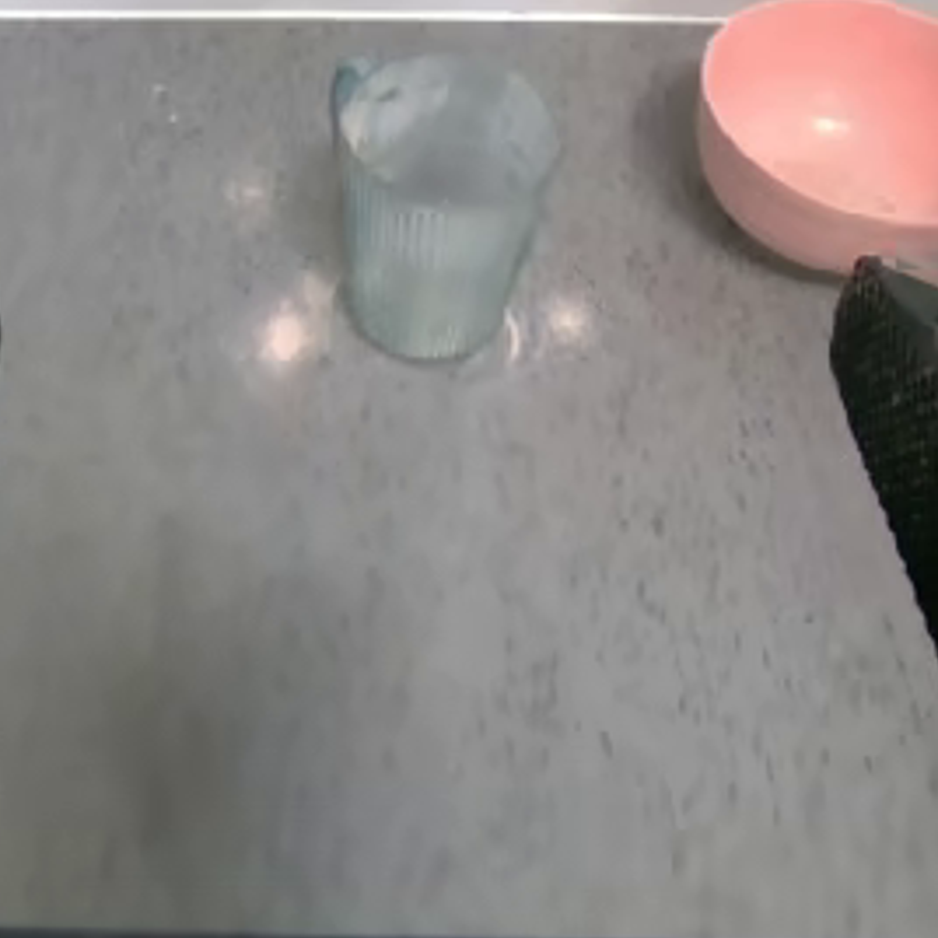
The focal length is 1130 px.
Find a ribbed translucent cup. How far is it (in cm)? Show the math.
Location: (449, 148)
Edge pixels: (441, 56), (460, 356)
Span in the image = sqrt((460 - 441)^2 + (356 - 56)^2) = 301 px
Actual span: about 12.4 cm
Depth = focal length * actual span / span in the image = 1130 * 12.4 / 301 = 46.6 cm
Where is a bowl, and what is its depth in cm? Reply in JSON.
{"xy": [876, 141], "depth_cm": 53.4}
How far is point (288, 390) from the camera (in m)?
0.480
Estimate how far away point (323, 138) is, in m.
0.573
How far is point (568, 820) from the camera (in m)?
0.377
